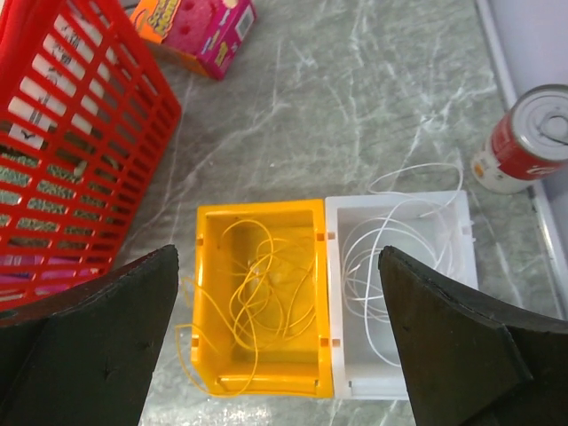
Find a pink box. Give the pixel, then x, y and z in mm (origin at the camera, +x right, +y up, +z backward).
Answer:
[195,27], at (-117, 226, -425)

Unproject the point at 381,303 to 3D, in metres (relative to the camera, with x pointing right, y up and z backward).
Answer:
(0.093, -0.095, -0.358)

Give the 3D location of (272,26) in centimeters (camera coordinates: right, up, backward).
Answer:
(-2.3, 24.3, -45.5)

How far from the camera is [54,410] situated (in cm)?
7.5

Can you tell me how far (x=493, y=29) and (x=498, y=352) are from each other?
0.480 metres

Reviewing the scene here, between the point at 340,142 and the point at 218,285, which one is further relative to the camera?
the point at 340,142

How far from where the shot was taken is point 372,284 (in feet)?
1.193

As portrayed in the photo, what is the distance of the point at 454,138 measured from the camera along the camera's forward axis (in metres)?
0.386

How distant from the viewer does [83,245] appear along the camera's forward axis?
13.91 inches

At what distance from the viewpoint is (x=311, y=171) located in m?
0.404

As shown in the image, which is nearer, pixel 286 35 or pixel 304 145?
pixel 304 145

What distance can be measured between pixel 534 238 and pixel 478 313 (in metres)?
0.344

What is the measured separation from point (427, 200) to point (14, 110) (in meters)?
0.313

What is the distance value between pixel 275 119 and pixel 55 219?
0.254m

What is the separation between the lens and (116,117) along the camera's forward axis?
0.325 m

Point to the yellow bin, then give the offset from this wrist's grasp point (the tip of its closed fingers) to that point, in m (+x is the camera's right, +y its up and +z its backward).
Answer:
(209, 303), offset (-0.070, -0.066, -0.171)

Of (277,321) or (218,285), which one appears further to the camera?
(277,321)

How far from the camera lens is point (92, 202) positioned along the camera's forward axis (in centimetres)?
34.0

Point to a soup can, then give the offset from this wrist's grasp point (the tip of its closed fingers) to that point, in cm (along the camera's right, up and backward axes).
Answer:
(532, 138), offset (20.0, 7.7, -12.9)

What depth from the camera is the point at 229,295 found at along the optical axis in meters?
0.362

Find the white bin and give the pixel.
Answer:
(461,240)
